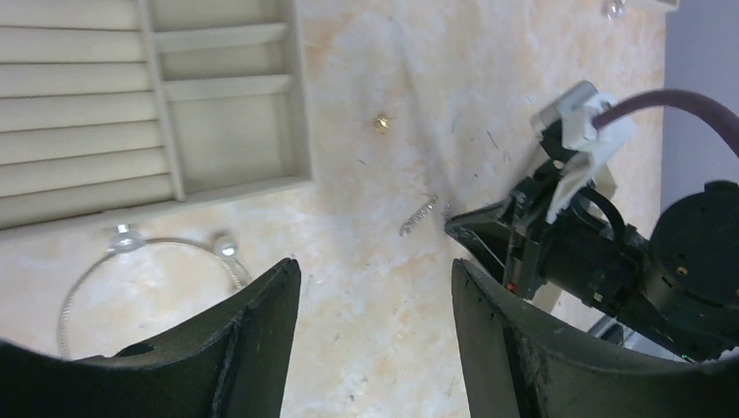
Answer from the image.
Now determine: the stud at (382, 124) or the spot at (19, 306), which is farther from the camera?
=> the stud at (382, 124)
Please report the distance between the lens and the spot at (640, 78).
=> 22 inches
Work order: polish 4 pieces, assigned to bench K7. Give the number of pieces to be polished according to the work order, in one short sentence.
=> The work order calls for 4 pieces to be polished.
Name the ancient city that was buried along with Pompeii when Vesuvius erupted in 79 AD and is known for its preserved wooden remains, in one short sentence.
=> The city was Herculaneum.
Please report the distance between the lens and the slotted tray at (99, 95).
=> 8 inches
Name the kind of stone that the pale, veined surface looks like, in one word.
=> Marble
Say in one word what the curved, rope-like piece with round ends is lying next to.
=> Tray
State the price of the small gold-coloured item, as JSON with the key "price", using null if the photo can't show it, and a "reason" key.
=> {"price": null, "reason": "The photo can't show what the item costs."}
